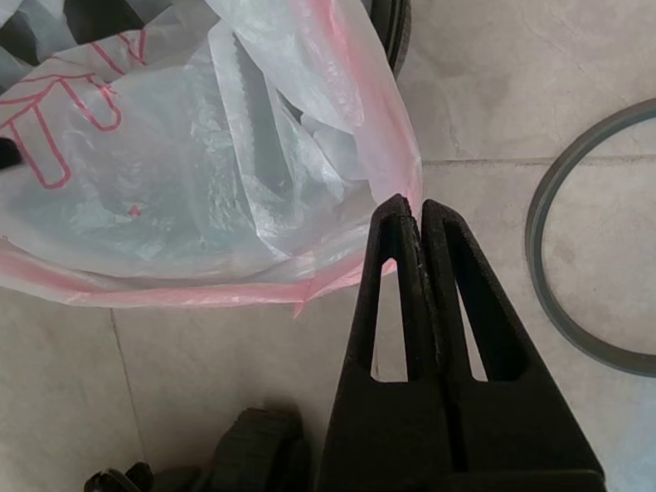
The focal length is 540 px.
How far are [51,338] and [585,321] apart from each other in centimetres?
60.7

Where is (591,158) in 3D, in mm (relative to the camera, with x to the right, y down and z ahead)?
(228, -75, 441)

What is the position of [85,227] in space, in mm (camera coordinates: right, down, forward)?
(-106, -8, 244)

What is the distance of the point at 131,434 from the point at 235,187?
0.563m

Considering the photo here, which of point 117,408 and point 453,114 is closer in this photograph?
point 453,114

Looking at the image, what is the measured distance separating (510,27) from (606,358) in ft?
1.030

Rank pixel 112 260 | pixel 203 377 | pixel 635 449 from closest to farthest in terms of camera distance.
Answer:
1. pixel 112 260
2. pixel 635 449
3. pixel 203 377

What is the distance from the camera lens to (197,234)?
240 mm

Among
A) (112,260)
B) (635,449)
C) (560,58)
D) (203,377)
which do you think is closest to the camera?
(112,260)

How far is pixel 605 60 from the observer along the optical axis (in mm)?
414

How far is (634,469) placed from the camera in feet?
1.714

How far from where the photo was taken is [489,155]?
465 mm

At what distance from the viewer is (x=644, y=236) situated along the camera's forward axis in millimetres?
449

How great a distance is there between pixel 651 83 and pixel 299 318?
1.302ft

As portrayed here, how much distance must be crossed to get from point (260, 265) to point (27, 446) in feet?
2.187

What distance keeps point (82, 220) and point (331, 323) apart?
0.355 meters

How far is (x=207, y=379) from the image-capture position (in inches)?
24.92

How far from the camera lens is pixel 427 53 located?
45.1 centimetres

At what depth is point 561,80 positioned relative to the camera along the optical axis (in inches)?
16.88

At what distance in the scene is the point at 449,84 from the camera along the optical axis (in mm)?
455

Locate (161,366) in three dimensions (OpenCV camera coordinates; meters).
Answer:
(-0.192, 0.140, 0.645)

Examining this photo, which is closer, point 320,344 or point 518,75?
point 518,75

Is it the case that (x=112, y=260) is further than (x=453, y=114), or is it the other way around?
(x=453, y=114)
